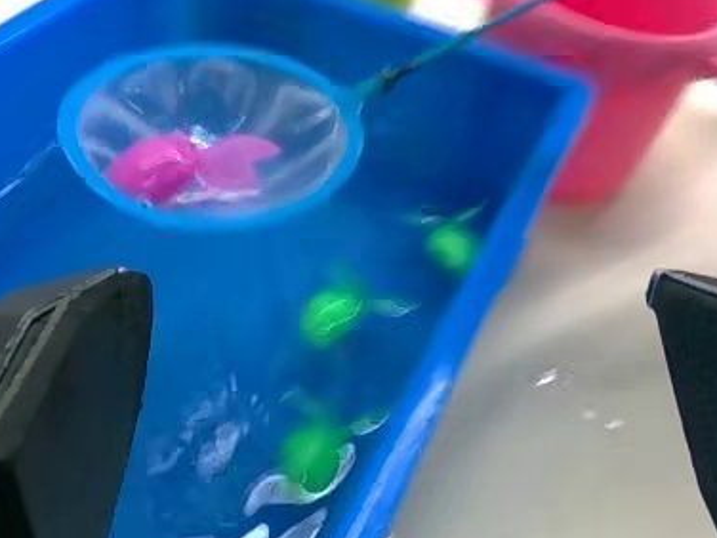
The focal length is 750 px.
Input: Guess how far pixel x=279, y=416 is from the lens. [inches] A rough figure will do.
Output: About 9 inches.
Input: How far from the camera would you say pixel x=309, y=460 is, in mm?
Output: About 221 millimeters.
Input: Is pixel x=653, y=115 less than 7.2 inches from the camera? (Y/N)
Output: N.
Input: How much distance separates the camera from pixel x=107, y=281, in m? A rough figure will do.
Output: About 0.08 meters.
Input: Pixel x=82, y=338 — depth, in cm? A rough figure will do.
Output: About 7 centimeters.
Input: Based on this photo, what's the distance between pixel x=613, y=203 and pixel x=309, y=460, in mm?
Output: About 208 millimeters.
